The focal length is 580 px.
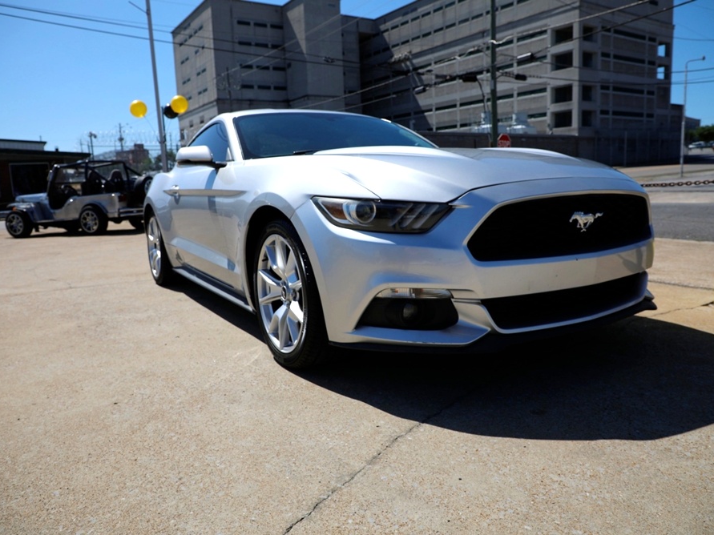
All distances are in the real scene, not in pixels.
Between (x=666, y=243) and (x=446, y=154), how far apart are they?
5339 mm

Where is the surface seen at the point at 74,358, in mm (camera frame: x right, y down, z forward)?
(-1706, 550, 3509)

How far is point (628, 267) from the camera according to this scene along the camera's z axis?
2.86 meters

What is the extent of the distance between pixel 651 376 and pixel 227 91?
75.0m

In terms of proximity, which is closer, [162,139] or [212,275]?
[212,275]

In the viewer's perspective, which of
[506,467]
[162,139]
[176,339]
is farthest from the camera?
[162,139]

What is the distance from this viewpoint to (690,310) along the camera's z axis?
4005 mm

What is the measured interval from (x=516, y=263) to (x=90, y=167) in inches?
498

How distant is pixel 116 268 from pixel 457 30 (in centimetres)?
7075

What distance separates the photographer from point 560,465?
205 cm

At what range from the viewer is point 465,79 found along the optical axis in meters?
26.0

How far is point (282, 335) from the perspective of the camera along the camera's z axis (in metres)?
3.08

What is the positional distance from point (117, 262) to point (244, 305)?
192 inches

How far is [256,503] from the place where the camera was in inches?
74.9

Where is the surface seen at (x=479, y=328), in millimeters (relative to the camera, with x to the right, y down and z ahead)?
(521, 261, 2456)

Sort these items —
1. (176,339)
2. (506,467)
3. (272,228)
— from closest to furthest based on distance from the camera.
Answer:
(506,467), (272,228), (176,339)

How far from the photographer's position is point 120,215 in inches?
503

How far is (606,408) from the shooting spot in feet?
8.13

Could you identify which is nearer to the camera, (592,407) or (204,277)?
(592,407)

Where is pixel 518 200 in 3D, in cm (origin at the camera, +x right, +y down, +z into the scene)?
(69, -29, 248)

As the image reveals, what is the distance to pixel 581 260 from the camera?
8.57ft

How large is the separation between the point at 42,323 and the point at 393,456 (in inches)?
133

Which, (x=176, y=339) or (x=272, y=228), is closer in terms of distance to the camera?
(x=272, y=228)
